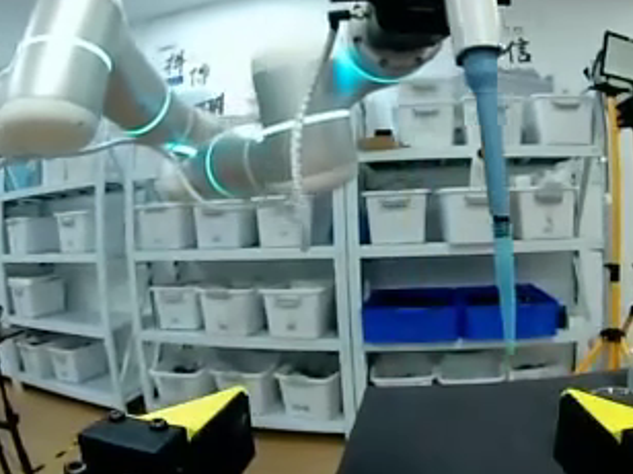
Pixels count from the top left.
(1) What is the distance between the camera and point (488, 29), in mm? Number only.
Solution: 174
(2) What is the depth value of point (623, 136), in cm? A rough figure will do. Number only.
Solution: 196
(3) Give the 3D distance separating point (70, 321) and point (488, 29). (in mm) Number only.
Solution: 2928
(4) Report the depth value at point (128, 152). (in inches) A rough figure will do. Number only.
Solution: 86
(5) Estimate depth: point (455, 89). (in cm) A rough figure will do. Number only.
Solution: 223
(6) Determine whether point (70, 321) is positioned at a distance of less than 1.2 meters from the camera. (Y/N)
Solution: N
